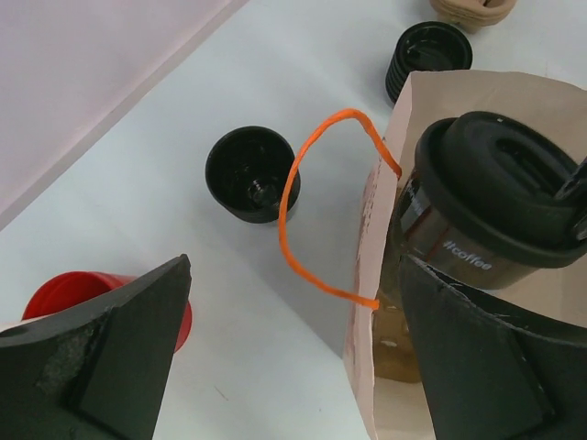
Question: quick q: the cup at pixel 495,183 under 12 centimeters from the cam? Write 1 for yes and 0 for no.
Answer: 0

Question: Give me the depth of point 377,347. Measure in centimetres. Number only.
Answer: 42.0

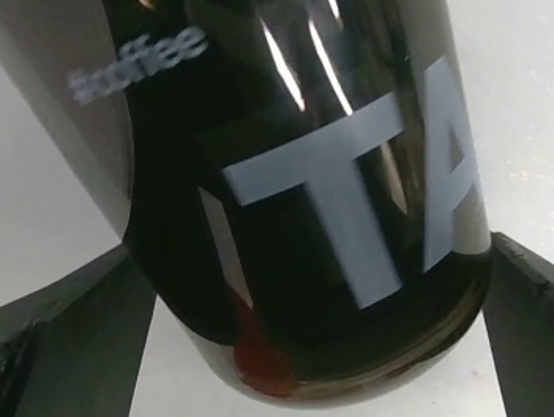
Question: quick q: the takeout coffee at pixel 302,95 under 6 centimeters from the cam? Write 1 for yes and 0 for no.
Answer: 0

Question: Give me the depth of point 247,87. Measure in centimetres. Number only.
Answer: 8.7

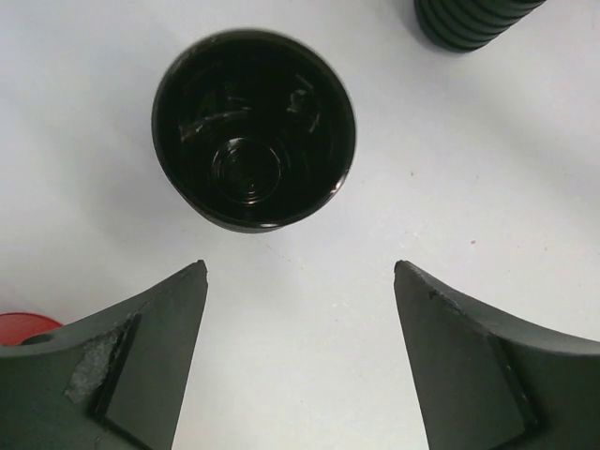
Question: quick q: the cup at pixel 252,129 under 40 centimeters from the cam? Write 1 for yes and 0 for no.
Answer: 1

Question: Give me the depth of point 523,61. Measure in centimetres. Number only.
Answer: 35.7

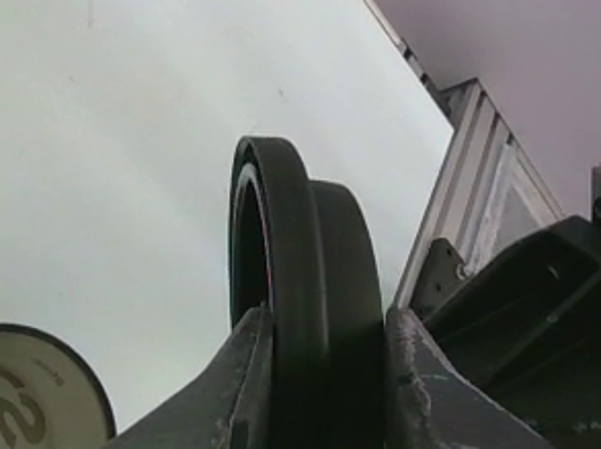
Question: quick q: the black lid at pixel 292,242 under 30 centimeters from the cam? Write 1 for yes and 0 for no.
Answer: 1

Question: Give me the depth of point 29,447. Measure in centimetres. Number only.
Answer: 33.9

